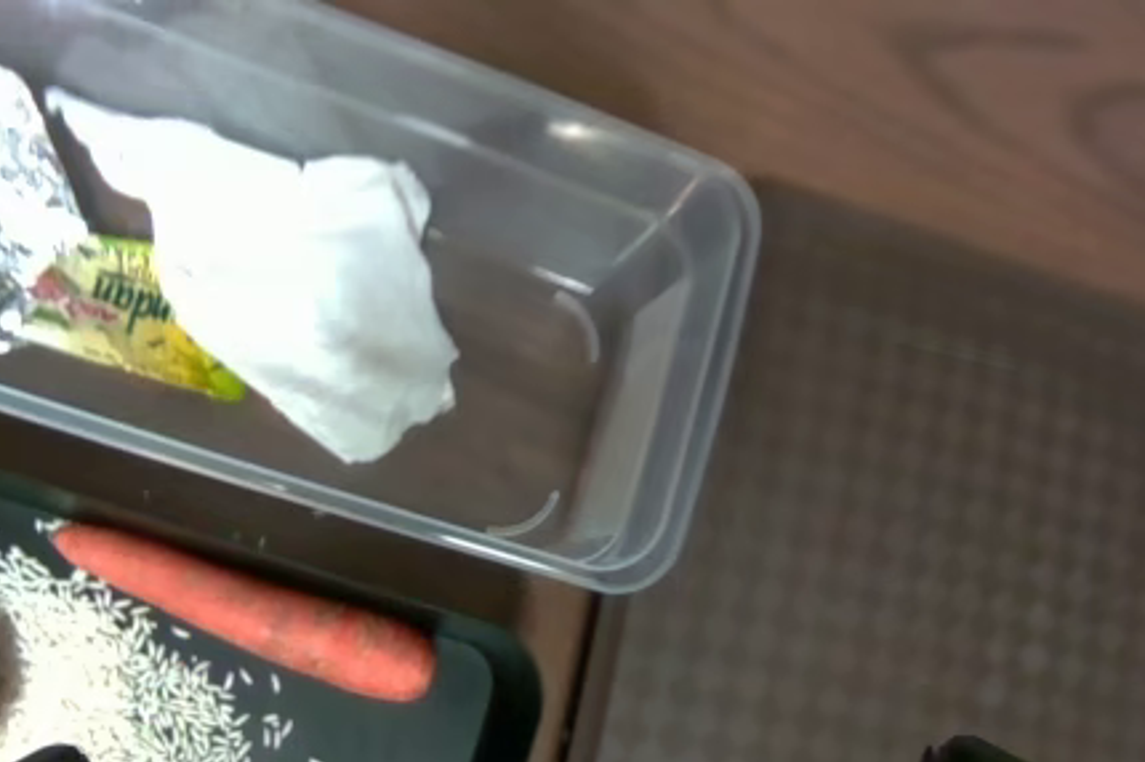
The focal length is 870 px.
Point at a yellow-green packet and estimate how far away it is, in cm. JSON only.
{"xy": [99, 318], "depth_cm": 29.5}
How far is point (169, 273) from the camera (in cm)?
30.1
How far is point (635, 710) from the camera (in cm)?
32.9
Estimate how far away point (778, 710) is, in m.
0.34
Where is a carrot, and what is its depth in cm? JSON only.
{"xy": [312, 635], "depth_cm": 28.8}
